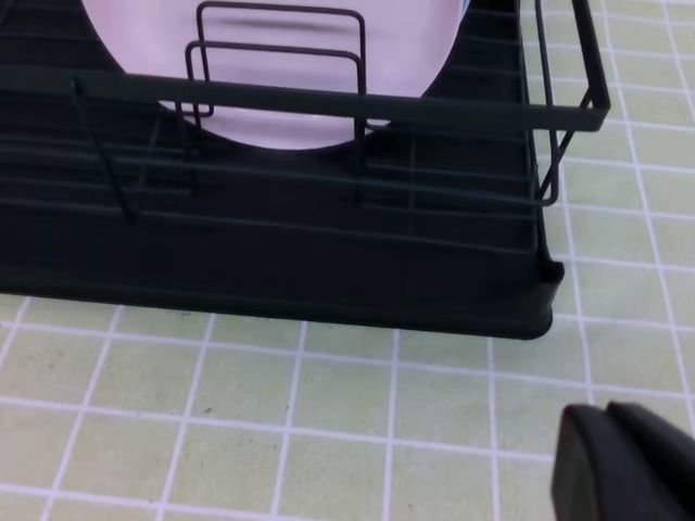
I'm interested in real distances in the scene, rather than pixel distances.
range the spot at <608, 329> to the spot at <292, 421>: 173 mm
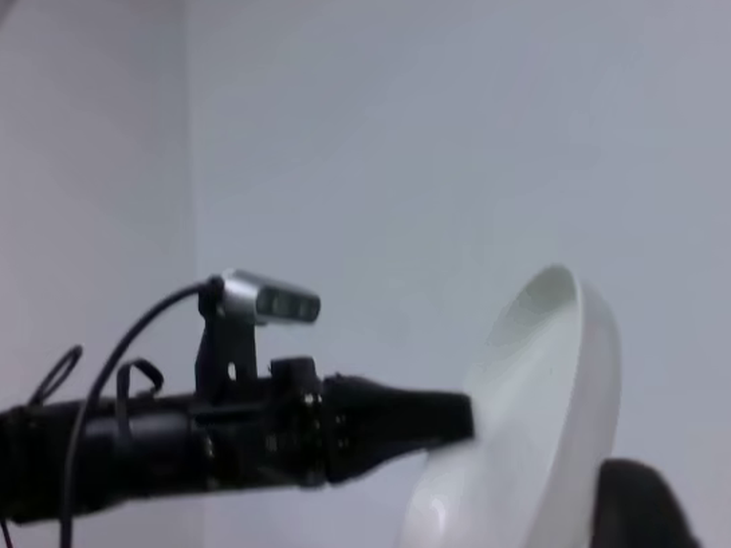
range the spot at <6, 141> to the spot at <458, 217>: 608 mm
